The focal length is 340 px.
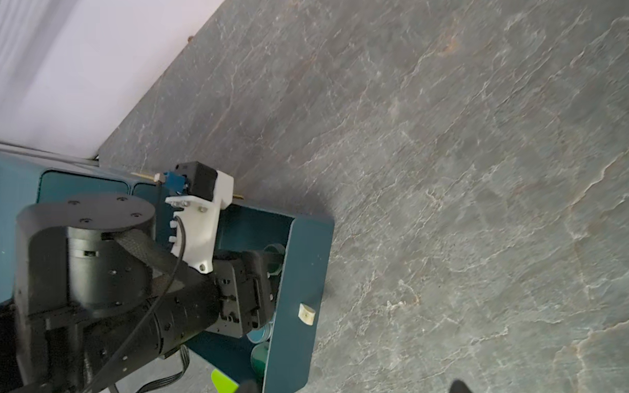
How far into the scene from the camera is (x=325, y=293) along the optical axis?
0.40 meters

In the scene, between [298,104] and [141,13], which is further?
[141,13]

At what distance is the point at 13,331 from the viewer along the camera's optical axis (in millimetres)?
231

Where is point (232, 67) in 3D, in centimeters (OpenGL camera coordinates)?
(-12.4, 18.6, -56.1)

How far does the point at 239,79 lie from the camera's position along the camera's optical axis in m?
0.55

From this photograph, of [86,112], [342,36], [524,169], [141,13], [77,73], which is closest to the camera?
[524,169]

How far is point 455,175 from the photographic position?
1.036ft

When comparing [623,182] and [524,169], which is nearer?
[623,182]

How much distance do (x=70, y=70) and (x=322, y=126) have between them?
52.5cm

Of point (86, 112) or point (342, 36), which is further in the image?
point (86, 112)

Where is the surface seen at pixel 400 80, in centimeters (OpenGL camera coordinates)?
(9.4, 11.5, -36.6)

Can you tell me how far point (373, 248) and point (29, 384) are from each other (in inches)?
10.85

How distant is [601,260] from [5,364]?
1.296ft

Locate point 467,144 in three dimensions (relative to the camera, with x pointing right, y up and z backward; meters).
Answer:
(0.145, 0.045, -0.313)

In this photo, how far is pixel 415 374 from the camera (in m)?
0.32

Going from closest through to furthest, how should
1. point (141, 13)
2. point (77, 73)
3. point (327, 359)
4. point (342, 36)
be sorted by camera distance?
1. point (327, 359)
2. point (342, 36)
3. point (141, 13)
4. point (77, 73)

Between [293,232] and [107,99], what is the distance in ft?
1.99

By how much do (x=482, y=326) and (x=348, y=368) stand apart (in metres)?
0.15

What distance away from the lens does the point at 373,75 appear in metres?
0.39

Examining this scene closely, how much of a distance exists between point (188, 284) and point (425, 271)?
0.21 m

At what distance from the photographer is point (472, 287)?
0.29 metres

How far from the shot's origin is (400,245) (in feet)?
1.13

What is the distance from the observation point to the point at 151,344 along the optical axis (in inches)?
9.45
